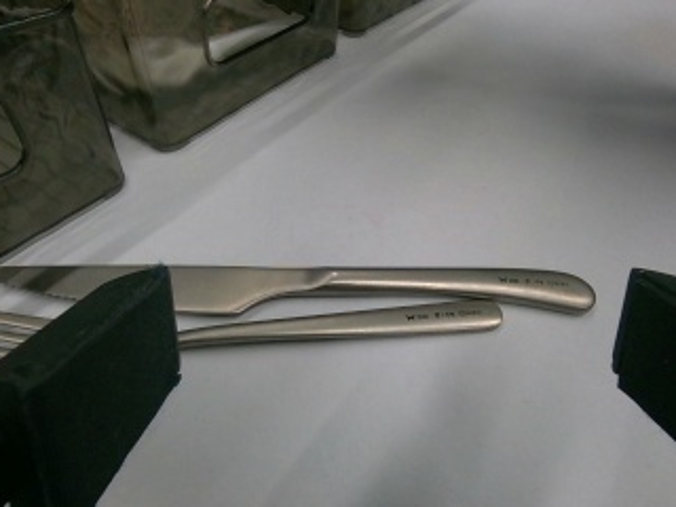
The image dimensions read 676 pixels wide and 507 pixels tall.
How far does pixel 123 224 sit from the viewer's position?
19.7cm

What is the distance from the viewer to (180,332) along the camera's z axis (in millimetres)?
157

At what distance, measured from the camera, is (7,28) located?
14.5 cm

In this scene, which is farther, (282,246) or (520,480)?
(282,246)

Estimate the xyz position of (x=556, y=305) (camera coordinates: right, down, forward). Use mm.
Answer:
(86, 20, 177)

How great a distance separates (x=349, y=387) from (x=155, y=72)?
156 mm

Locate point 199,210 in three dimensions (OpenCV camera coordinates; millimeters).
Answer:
(-61, -19, 206)

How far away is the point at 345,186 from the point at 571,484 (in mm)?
150

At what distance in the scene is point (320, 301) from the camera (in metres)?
0.176

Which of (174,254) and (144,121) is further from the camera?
(144,121)

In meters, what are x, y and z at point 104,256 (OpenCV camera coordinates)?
(-0.093, 0.001, 0.185)

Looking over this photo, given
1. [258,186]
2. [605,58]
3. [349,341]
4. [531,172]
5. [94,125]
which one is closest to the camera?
[349,341]

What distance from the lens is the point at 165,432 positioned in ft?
0.458

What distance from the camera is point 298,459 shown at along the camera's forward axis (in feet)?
0.446

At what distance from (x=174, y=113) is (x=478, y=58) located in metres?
0.219

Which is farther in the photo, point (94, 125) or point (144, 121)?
point (144, 121)

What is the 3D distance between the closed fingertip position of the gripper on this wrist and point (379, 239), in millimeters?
87

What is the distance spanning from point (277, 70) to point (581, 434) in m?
0.233

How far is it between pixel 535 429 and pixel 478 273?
6.3 cm

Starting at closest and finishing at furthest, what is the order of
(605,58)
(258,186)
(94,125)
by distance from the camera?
1. (94,125)
2. (258,186)
3. (605,58)

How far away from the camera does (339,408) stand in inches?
5.79

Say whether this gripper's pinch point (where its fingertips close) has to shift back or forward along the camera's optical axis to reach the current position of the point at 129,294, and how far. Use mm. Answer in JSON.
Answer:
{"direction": "back", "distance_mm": 39}

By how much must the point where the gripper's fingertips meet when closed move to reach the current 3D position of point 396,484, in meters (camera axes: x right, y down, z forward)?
(0.003, 0.060, 0.019)

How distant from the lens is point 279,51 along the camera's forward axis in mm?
260

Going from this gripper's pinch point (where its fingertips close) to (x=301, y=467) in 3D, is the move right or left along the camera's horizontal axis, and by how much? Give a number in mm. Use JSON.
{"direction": "left", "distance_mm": 25}

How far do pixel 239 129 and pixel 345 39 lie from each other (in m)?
0.131

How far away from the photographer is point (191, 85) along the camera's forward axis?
219mm
